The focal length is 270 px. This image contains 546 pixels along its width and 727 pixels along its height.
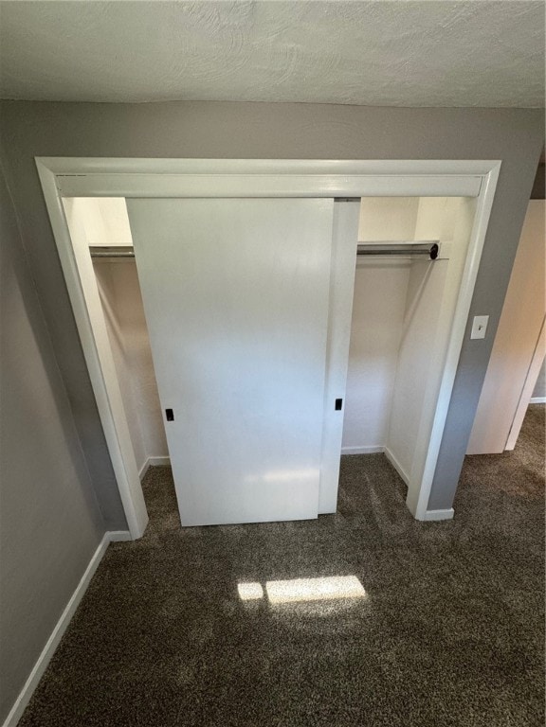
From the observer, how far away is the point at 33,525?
114 cm

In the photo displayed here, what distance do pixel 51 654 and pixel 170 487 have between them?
966 mm

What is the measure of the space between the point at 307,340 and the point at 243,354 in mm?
339

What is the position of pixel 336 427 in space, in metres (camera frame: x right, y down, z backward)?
(0.38, 0.38, -1.62)

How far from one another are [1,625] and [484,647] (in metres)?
1.93

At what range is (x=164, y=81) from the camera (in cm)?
93

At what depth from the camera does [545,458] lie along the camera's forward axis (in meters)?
2.31

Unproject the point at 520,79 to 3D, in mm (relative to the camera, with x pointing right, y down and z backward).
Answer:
(846, -973, -930)

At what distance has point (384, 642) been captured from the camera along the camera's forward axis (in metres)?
1.21

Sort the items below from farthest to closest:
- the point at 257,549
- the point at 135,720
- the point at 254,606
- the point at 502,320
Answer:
the point at 502,320
the point at 257,549
the point at 254,606
the point at 135,720

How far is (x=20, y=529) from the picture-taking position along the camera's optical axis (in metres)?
1.08

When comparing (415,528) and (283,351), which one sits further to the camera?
(415,528)

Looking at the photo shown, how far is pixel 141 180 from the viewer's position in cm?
111

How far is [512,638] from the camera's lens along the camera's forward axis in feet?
3.99

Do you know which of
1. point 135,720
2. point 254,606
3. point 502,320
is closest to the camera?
point 135,720

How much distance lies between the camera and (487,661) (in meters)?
1.15

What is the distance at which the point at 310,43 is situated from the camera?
0.77 metres

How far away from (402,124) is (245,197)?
2.31ft

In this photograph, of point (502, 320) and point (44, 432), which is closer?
point (44, 432)

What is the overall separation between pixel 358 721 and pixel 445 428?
1.30 m

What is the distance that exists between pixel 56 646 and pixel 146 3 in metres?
2.29

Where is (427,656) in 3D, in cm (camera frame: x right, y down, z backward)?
(66, 125, -116)

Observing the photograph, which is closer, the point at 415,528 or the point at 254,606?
the point at 254,606
